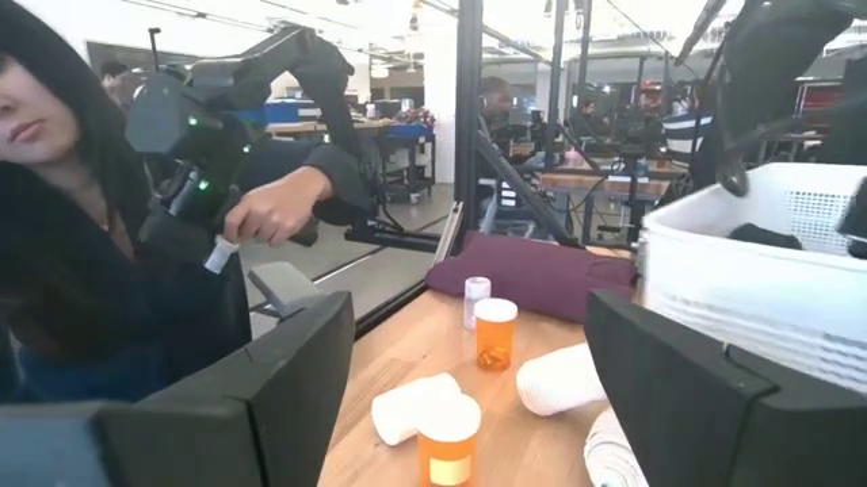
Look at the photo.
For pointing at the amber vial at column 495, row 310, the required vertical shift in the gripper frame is down.
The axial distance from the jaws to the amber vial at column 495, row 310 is 12.4 inches.
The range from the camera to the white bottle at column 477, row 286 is 21.4 inches.
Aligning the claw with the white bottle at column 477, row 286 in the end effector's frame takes 1.7 inches right and 7.3 inches down.
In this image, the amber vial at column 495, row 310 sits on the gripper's right.
